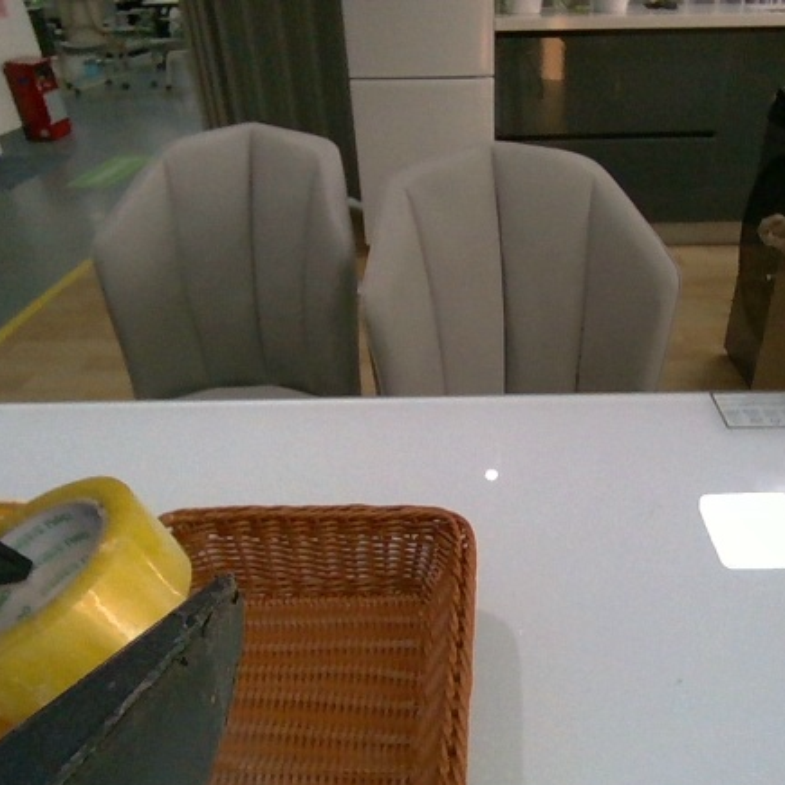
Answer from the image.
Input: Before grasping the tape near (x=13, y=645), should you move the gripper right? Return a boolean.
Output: false
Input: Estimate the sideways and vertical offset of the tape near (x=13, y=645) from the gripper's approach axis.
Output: Left 209 millimetres; down 159 millimetres.
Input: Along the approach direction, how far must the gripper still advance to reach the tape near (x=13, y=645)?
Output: Approximately 145 millimetres.
